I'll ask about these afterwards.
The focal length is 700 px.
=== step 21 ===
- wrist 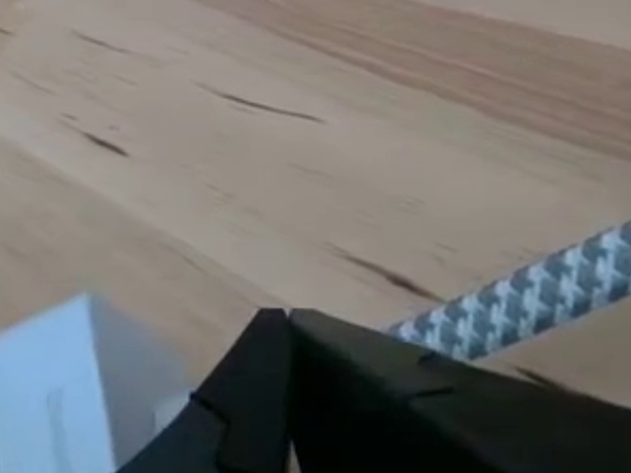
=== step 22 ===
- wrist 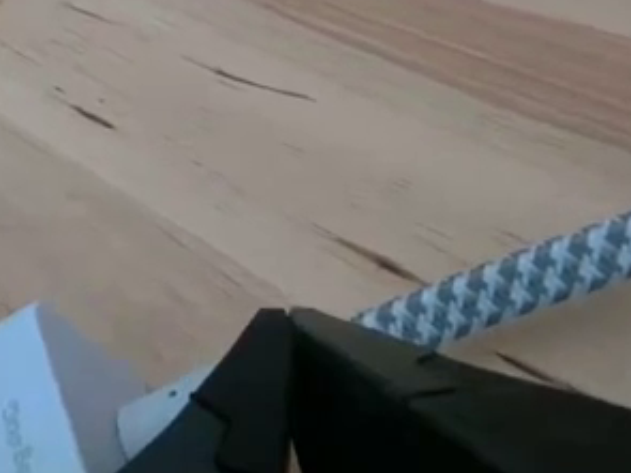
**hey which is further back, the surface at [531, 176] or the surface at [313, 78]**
The surface at [313, 78].

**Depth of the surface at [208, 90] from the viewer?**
0.18 m.

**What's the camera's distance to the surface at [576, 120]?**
0.15 m.

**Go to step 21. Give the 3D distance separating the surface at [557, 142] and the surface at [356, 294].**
0.05 m.

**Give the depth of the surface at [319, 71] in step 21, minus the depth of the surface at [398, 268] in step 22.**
0.04 m.

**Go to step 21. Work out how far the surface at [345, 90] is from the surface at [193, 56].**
0.05 m.

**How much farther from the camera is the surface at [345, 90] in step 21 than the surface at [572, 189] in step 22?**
0.03 m.

